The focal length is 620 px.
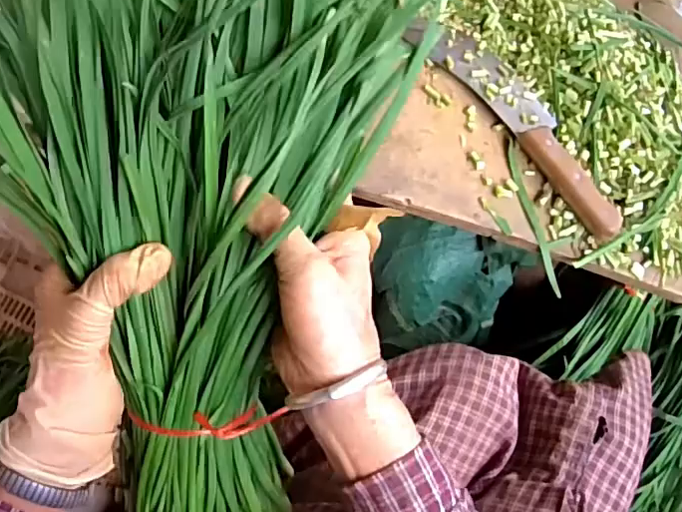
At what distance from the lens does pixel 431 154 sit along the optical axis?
1.751ft

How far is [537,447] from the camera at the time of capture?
46.0 centimetres

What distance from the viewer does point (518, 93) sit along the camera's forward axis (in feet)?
1.838

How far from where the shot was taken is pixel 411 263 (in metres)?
0.639

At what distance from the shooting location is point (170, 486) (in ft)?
1.119

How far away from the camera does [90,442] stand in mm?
305

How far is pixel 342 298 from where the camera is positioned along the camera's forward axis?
11.60 inches

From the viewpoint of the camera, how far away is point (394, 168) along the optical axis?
1.704 feet
